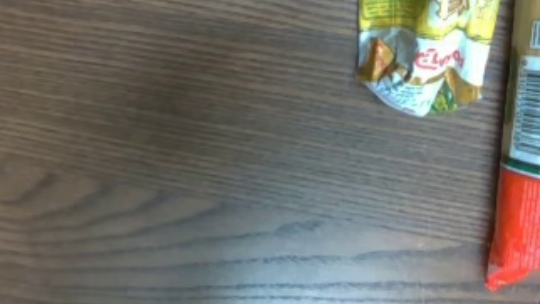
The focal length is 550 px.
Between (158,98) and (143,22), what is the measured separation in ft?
0.124

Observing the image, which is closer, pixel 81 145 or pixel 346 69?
pixel 346 69

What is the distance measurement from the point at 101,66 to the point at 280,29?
0.092 metres

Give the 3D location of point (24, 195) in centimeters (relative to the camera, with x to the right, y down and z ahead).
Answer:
(-13.5, 2.4, 29.2)

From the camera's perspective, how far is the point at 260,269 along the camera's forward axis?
0.959 feet

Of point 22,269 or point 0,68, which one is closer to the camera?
point 0,68

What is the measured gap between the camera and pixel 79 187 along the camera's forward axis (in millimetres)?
288

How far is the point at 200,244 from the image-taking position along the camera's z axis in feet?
0.955

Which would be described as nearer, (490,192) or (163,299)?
(490,192)

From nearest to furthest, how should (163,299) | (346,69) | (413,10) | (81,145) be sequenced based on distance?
(413,10)
(346,69)
(81,145)
(163,299)

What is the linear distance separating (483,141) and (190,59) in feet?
0.476

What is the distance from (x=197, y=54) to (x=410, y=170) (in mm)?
118

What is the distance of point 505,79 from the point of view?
0.253 metres

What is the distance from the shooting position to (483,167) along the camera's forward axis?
266mm

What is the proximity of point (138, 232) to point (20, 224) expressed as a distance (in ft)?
0.223

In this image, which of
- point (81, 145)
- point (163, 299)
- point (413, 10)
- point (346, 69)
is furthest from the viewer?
point (163, 299)

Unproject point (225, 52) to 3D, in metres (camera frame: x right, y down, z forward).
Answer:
(-0.022, -0.048, 0.261)

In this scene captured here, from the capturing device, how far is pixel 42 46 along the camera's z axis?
26.7 cm

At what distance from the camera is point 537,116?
0.228m

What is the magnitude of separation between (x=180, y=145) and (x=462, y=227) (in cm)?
14.6

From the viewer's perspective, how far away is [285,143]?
10.68 inches

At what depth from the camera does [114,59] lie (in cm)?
26.6

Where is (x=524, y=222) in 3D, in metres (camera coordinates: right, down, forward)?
(0.109, 0.030, 0.243)
